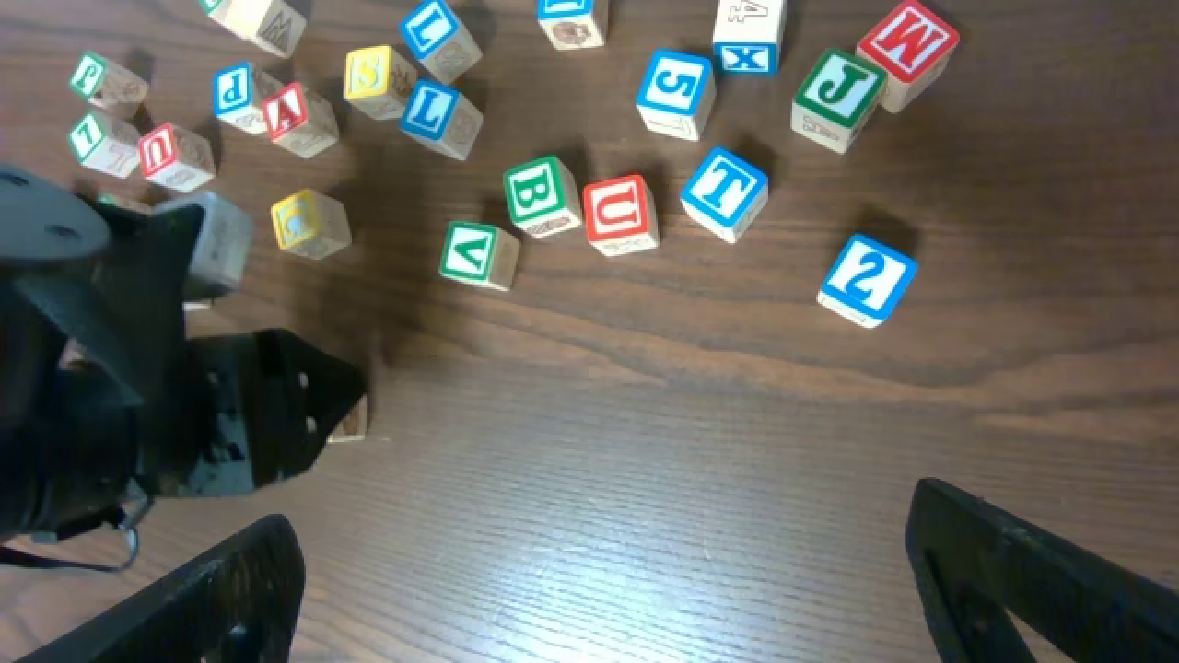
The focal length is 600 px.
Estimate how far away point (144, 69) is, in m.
0.446
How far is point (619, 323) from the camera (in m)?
0.315
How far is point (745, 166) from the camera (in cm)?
27.3
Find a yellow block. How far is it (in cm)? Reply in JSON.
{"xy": [371, 61], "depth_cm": 34.4}
